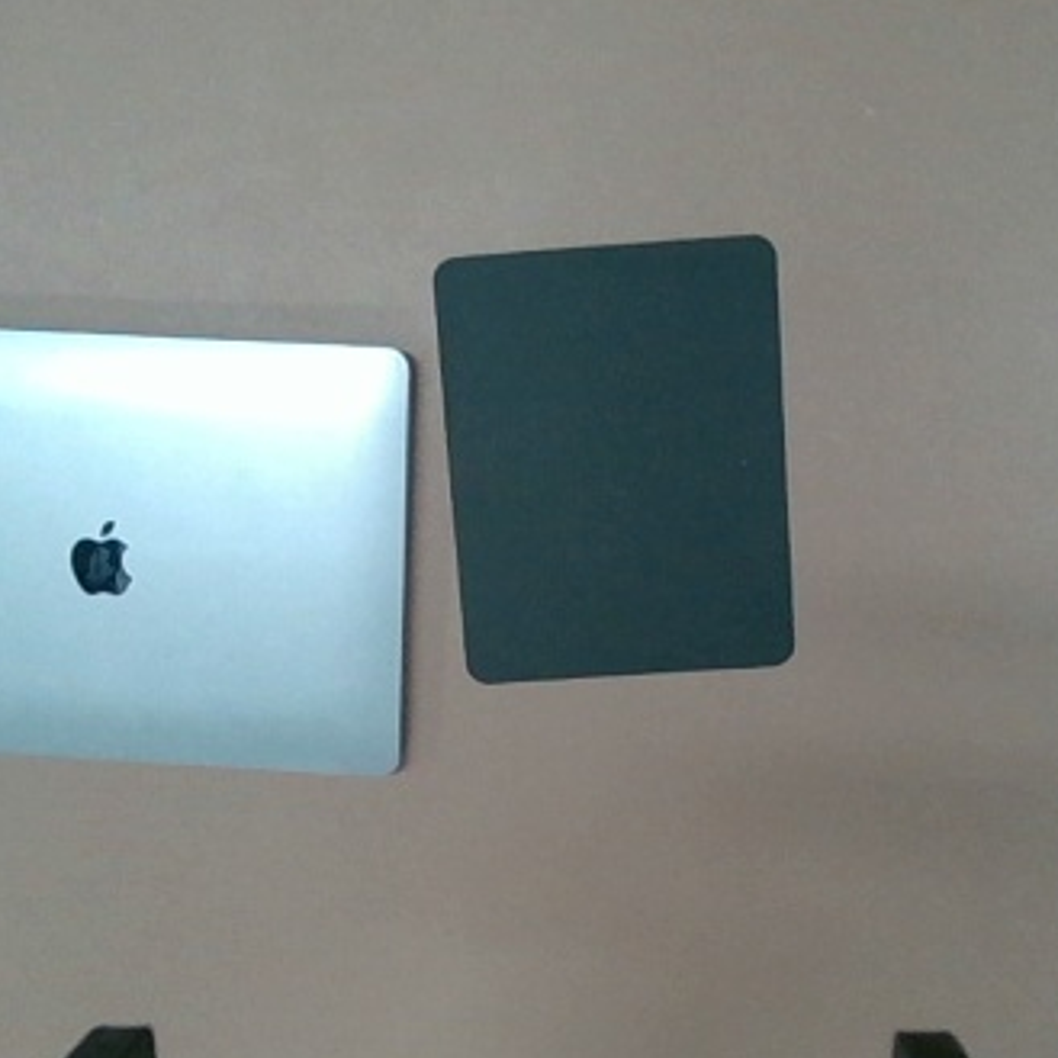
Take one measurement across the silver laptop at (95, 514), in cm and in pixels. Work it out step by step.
Real size ≈ 20.9 cm
Endpoints: (85, 754), (104, 337)
Apparent size = √((104 − 85)² + (754 − 337)²) = 417 px
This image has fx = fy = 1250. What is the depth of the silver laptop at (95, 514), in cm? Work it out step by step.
Depth = focal length × real size / apparent size = 1250 × 20.9 / 417 = 62.6 cm
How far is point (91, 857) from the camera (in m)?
0.649
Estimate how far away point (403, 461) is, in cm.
60.2
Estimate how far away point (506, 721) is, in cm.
63.2
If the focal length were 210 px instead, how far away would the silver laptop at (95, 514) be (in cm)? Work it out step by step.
Depth = focal length × real size / apparent size = 210 × 20.9 / 417 = 10.5 cm
